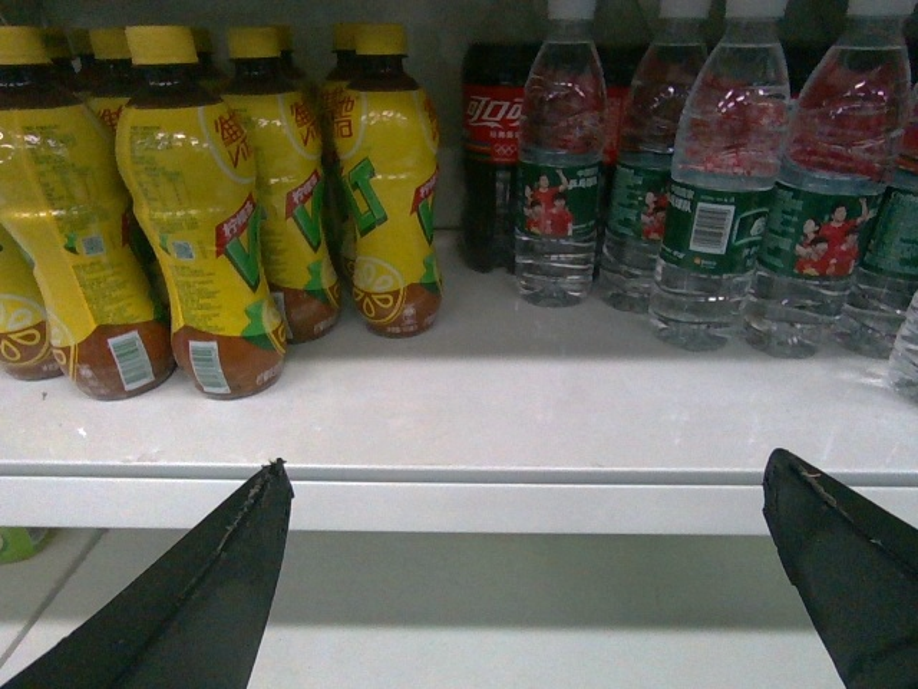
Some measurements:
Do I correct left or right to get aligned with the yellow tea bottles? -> left
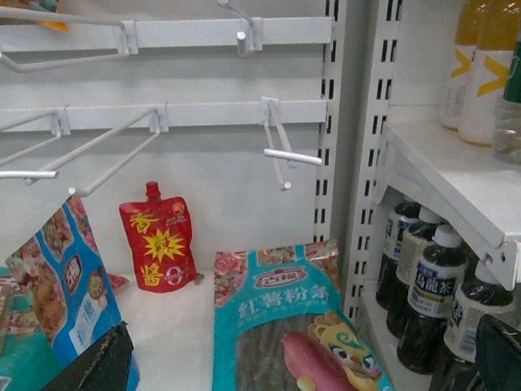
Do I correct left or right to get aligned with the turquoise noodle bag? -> right
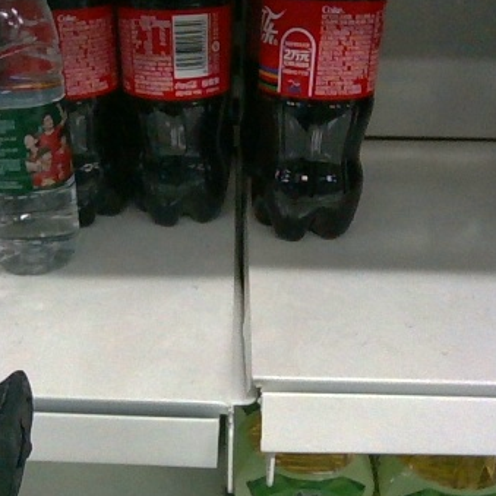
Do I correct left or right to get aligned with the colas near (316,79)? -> right
